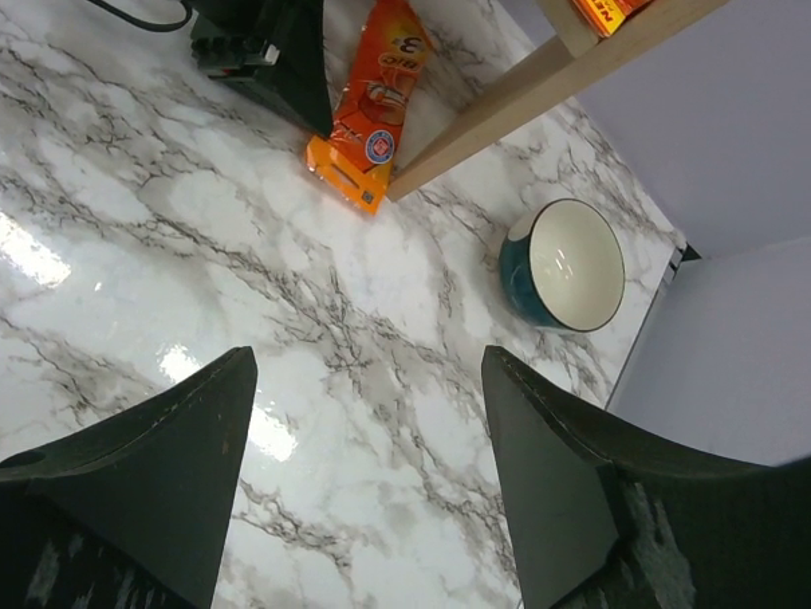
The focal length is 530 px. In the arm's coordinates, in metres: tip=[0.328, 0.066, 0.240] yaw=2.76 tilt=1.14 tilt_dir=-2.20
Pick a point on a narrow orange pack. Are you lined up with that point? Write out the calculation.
Narrow orange pack: pixel (355, 158)
Where the gripper would land, going straight down: (213, 384)
Gap right in the image: about 0.088 m
Gap up in the image: about 0.166 m
Image right, in the arm's axes = (cos(yaw), sin(yaw)) = (cos(2.76), sin(2.76)) = (-0.928, 0.372)
Image up, in the arm's axes = (-sin(yaw), cos(yaw)) = (-0.372, -0.928)
Move = gap right * image right + gap up * image up = 0.088 * (-0.928, 0.372) + 0.166 * (-0.372, -0.928) = (-0.143, -0.121) m
Goal = tip + move = (0.328, 0.066) + (-0.143, -0.121) = (0.185, -0.055) m
Length of the move = sqrt((-0.143)^2 + (-0.121)^2) = 0.187 m
Lined up (within 0.02 m)? 0.187 >= 0.02, so no
